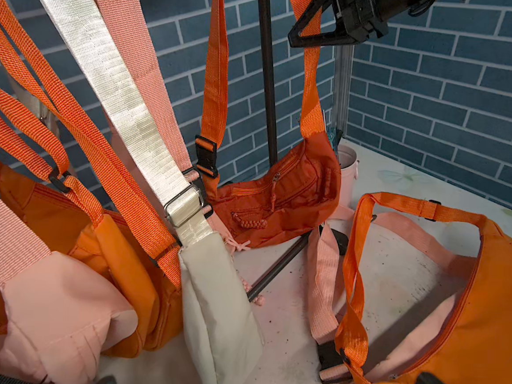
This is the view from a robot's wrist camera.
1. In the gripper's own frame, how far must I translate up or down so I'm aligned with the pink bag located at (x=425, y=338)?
Move the gripper 19.4 cm down.
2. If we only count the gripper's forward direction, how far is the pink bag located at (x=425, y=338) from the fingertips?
Around 18.3 cm forward.
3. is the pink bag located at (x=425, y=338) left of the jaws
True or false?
False
